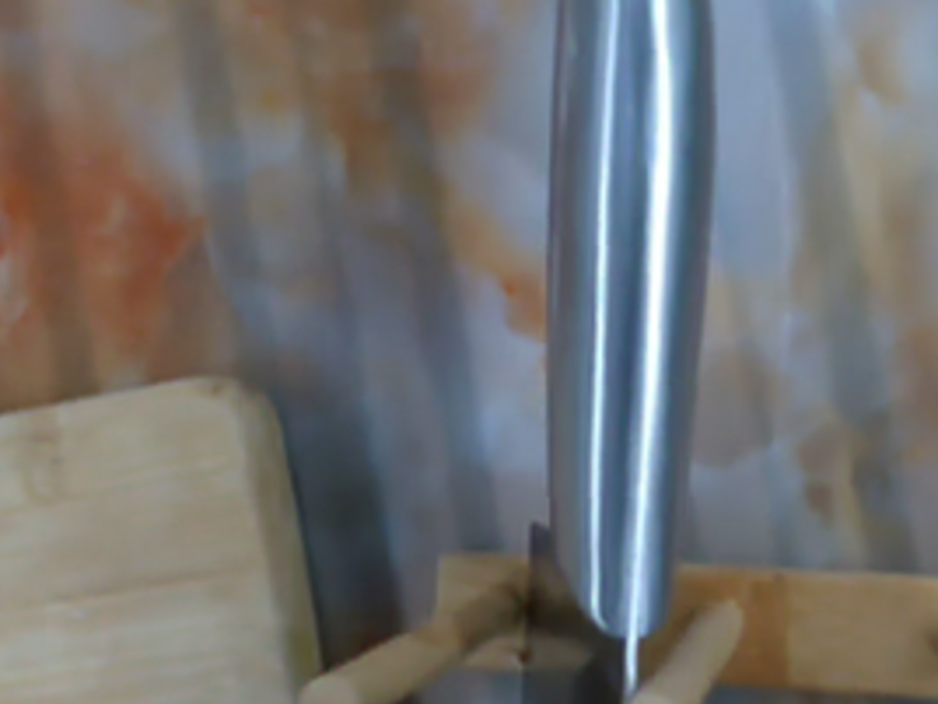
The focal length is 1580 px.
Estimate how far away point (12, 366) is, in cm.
33.6
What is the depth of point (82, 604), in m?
0.315
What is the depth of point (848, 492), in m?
0.306
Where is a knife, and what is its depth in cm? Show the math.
Pixel: (631, 85)
Edge pixels: (548, 344), (695, 351)
Apparent span = √((695 − 548)² + (351 − 344)²) = 147 px
True span ≈ 2.2 cm
Depth = focal length × true span / apparent span = 1580 × 2.2 / 147 = 23.6 cm
